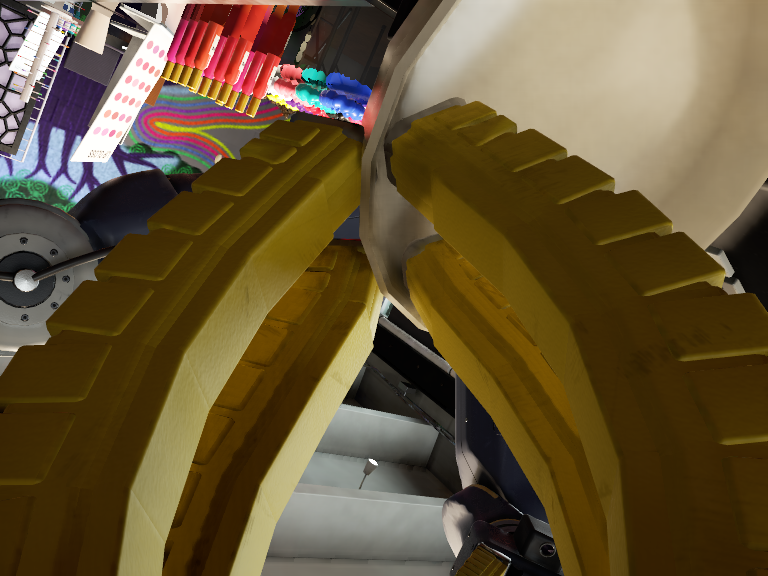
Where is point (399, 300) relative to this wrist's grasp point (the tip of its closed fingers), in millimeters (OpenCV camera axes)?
(2, 19, 5)

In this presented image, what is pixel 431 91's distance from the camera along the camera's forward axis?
0.483ft

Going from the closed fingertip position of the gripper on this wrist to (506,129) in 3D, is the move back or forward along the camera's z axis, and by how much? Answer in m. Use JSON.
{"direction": "back", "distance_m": 0.025}

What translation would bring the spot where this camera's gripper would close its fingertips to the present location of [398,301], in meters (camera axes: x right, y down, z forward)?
(0.002, 0.020, 0.005)

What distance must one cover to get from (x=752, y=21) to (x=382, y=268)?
102 mm

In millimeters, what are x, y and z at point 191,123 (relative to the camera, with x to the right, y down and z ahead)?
(-1694, -1448, 6012)

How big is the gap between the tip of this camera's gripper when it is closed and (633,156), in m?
0.08

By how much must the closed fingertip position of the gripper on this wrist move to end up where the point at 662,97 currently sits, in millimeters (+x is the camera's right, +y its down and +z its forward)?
(70, -32, 27)

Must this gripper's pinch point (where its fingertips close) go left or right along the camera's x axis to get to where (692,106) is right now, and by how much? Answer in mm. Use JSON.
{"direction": "right", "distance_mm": 78}

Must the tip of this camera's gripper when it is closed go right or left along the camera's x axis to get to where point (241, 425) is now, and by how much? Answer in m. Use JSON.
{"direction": "left", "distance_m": 0.025}

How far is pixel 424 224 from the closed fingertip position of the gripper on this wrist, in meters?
0.03

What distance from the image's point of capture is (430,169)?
0.383 feet

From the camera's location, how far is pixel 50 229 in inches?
18.51

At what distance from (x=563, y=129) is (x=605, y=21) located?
26mm

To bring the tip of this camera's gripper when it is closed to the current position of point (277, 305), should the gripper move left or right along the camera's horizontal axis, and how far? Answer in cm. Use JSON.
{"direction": "left", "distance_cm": 2.2}

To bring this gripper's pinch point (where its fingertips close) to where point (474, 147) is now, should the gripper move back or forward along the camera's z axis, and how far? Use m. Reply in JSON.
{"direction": "back", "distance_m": 0.028}

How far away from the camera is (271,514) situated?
11.3 cm

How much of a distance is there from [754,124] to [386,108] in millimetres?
104

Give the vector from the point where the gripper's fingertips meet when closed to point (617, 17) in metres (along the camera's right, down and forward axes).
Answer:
(0.051, -0.044, 0.006)

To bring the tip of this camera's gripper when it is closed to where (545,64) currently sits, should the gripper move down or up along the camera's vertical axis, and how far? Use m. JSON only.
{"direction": "up", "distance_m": 0.034}
